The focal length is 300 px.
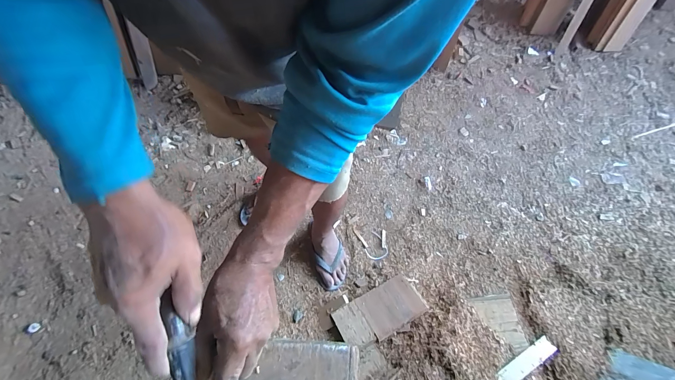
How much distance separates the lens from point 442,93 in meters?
1.359

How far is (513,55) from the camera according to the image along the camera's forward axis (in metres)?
1.492

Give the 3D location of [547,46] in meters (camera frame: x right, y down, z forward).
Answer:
(1.070, -0.729, 1.524)

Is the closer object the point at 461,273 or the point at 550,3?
the point at 461,273

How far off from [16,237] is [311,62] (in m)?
1.381

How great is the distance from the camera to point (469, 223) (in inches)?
44.38

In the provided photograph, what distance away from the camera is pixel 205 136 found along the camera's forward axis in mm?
1241

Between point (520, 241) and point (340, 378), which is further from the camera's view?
point (520, 241)

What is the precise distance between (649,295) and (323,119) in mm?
1397

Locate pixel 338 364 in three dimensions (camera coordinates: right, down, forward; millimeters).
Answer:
(1, 203, 348)

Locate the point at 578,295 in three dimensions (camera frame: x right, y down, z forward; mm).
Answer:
(815, 358, 1013)

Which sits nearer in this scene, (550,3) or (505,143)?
(505,143)

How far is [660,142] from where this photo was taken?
52.25 inches

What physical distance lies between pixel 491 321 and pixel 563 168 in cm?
74.4

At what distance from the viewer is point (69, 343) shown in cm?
90.5

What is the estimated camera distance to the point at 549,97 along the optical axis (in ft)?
4.530

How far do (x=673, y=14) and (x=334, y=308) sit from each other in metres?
2.402

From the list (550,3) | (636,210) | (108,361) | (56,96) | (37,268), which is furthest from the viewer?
(550,3)

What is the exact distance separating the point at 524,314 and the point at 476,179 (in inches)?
19.90

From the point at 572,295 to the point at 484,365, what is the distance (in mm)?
428

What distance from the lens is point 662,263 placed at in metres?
1.083

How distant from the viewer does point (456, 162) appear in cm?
123.2

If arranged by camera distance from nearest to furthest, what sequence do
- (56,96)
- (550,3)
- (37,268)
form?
1. (56,96)
2. (37,268)
3. (550,3)
